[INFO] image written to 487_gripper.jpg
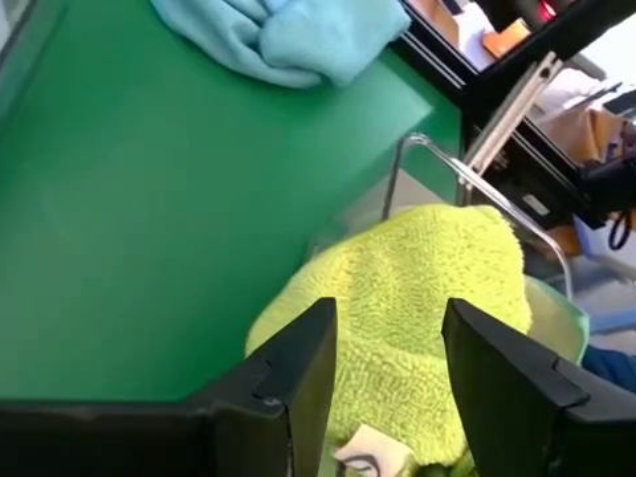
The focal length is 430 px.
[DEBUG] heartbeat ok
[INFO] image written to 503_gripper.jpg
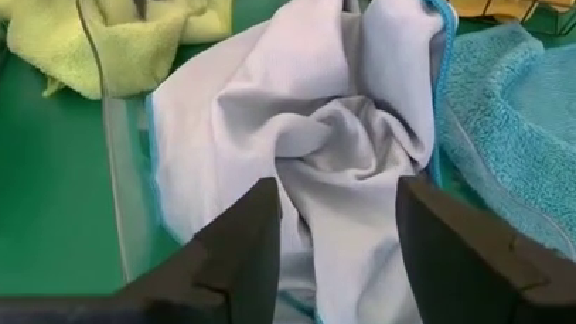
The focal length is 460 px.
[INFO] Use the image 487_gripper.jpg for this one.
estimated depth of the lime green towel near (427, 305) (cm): 16
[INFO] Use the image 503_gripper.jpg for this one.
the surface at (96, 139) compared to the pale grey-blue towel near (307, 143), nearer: pale grey-blue towel near (307, 143)
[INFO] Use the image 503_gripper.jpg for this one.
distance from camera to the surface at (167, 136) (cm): 27
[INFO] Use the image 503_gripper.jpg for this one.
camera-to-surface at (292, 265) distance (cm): 23
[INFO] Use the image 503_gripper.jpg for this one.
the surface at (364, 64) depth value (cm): 25
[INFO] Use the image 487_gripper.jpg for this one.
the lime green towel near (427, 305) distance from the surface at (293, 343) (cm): 9
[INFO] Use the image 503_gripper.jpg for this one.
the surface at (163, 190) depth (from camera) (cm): 26
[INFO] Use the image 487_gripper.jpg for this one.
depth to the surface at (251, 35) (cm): 30
